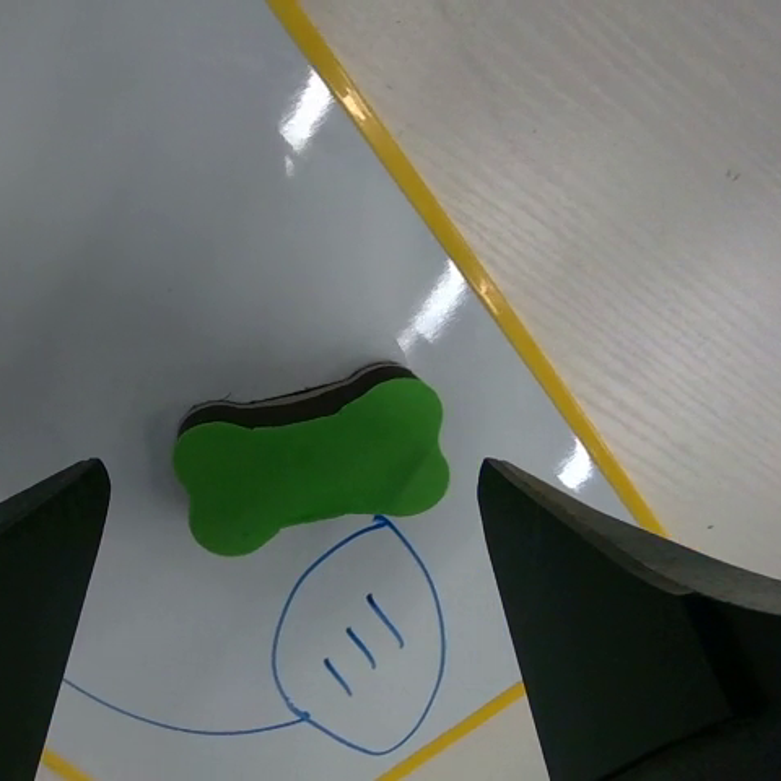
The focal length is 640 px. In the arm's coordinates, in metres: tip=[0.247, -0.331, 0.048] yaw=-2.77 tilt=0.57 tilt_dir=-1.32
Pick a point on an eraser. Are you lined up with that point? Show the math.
Eraser: at (311, 459)
Where the gripper would land: (287, 438)
Error right in the picture ≈ 0.007 m
Error up in the picture ≈ -0.007 m
Picture right, in the arm's axes = (cos(yaw), sin(yaw)) = (cos(-2.77), sin(-2.77)) = (-0.932, -0.363)
Picture up, in the arm's axes = (-sin(yaw), cos(yaw)) = (0.363, -0.932)
Move = error right · picture right + error up · picture up = 0.007 · (-0.932, -0.363) + (-0.007) · (0.363, -0.932) = (-0.009, 0.004) m
New position = tip + move = (0.247, -0.331) + (-0.009, 0.004) = (0.238, -0.327) m
Distance to move = √((-0.009)² + 0.004²) = 0.010 m
Lined up (within 0.02 m)? 0.010 < 0.02, so yes
